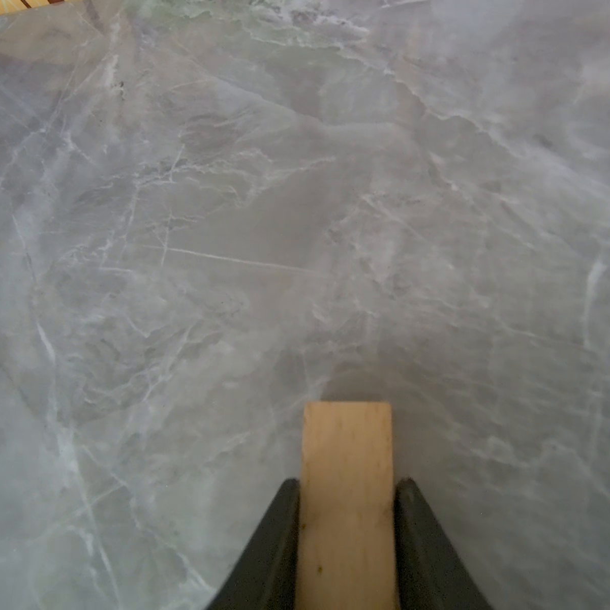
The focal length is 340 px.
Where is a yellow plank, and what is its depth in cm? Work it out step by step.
Pixel: (345, 551)
Opposite edges: (300, 506), (392, 506)
Span in pixels = 392 - 300 = 92 px
Actual span ~ 2.3 cm
Distance from the camera = focal length * actual span / span in pixels = 340 * 2.3 / 92 = 8.5 cm
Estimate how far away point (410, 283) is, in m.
0.119
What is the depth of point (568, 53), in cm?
13.4
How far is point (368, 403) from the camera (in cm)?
9.7
